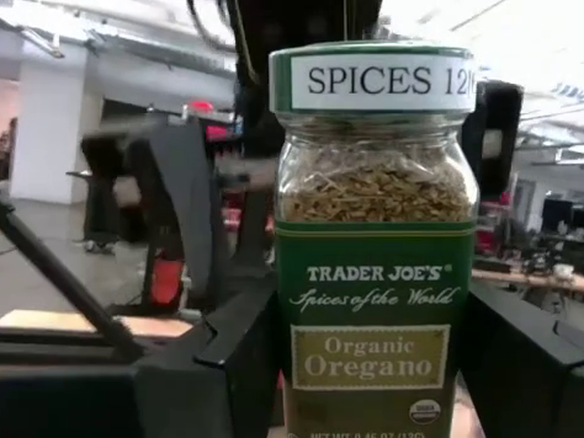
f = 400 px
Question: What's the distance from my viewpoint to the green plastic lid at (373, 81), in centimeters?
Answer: Approx. 7.3 cm

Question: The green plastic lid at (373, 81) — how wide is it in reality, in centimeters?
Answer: Approx. 1.2 cm

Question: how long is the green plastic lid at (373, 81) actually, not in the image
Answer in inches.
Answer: Approx. 1.6 in

